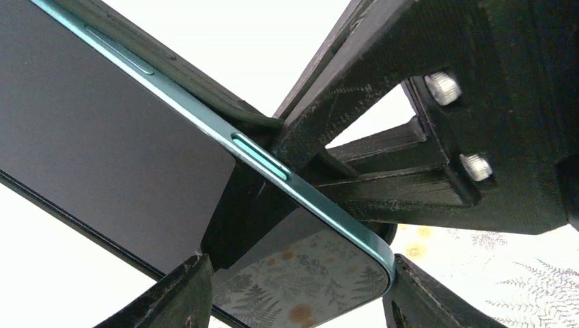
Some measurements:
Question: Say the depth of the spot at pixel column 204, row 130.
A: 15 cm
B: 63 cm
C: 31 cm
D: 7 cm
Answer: D

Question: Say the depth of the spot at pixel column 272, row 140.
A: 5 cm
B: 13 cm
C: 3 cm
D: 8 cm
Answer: D

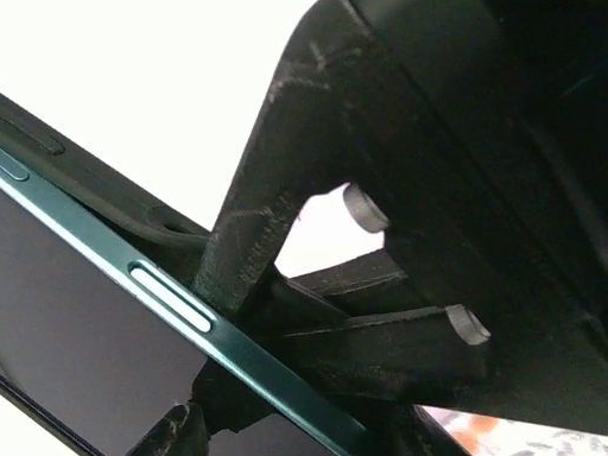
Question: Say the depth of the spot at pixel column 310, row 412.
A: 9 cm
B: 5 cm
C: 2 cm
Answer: A

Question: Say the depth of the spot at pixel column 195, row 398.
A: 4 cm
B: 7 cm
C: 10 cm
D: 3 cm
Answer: C

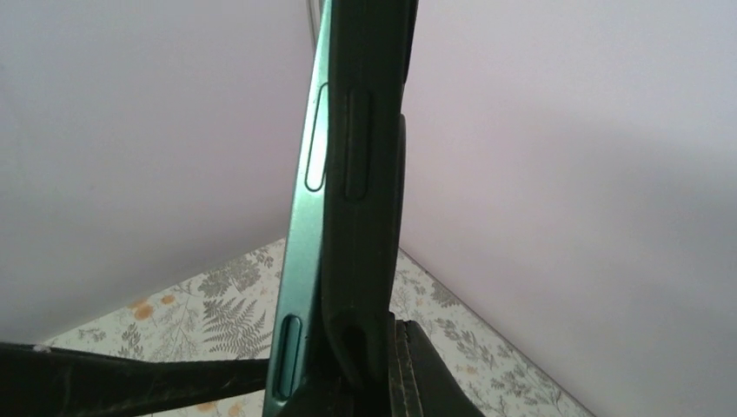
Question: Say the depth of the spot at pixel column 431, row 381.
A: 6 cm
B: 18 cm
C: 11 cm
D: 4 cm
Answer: A

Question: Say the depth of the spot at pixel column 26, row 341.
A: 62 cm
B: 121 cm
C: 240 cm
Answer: A

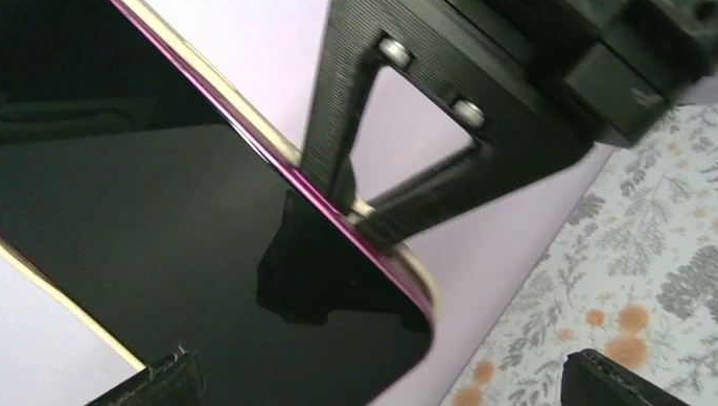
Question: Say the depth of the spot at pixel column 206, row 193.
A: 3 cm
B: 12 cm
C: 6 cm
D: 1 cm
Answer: B

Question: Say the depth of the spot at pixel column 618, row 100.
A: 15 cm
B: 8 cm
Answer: B

